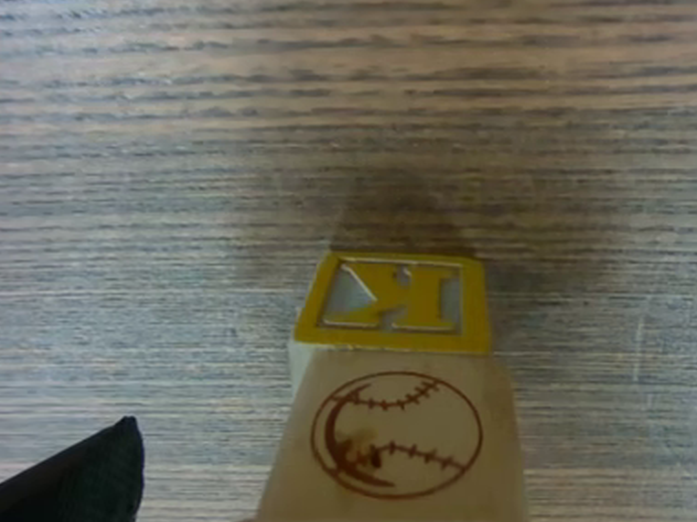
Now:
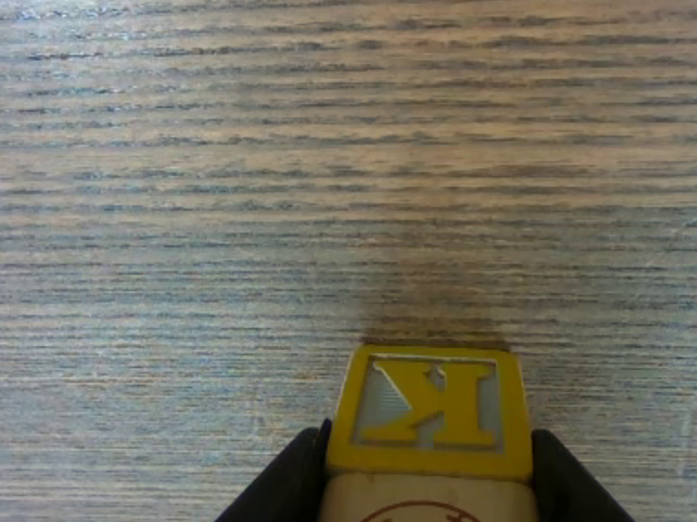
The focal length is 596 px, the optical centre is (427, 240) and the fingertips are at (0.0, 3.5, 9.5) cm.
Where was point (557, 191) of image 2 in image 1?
[508, 93]
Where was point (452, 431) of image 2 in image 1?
[415, 319]
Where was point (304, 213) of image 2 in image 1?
[268, 119]
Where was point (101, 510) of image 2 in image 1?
[82, 426]
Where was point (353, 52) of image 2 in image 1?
out of view
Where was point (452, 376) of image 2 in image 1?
[417, 276]
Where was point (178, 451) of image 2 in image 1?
[154, 365]
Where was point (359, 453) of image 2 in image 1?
[326, 334]
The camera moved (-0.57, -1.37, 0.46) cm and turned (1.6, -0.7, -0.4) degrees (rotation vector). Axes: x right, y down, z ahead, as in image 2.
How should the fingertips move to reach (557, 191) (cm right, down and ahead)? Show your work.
In image 1: (508, 93)
Lens distortion: small
Corrected for the turn = (508, 93) rotated by (-1.6, 0.7, 0.4) degrees = (516, 111)
Disparity in y = 111 − 191 = -80 px
Pixels from centre = 111 − 240 = -129 px
Depth = (focal length × move down − pixels from centre × move ahead) / disparity = (596 × (-1.37) − (-129) × 0.46) / (-80) = (-816.52 − (-59.34)) / (-80) = -757.18 / (-80) = 9.5 cm
Right of the camera = (x − centre x) × depth / focal length = (557 − 427) × 9.5 / 596 = 2.1 cm
Down from the camera = (y − centre y) × depth / focal length = (191 − 240) × 9.5 / 596 = -0.8 cm
Offset = (right, down, depth) − fingertips = (2.1, -0.8, 9.5) − (0.0, 3.5, 9.5) = (2.1, -4.3, 0.0) cm
Between the fingers? no
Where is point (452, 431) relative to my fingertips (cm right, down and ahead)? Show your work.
In image 1: (415, 319)
Lens distortion: small
Corrected for the turn = (415, 319) rotated by (-1.6, 0.7, 0.4) degrees = (422, 336)
Disparity in y = 336 − 431 = -95 px
Pixels from centre = 336 − 240 = 96 px
Depth = (focal length × move down − pixels from centre × move ahead) / disparity = (596 × (-1.37) − 96 × 0.46) / (-95) = (-816.52 − 44.16) / (-95) = -860.68 / (-95) = 9.1 cm
Right of the camera = (x − centre x) × depth / focal length = (452 − 427) × 9.1 / 596 = 0.4 cm
Down from the camera = (y − centre y) × depth / focal length = (431 − 240) × 9.1 / 596 = 2.9 cm
Offset = (right, down, depth) − fingertips = (0.4, 2.9, 9.1) − (0.0, 3.5, 9.5) = (0.4, -0.6, -0.4) cm
Between the fingers? yes
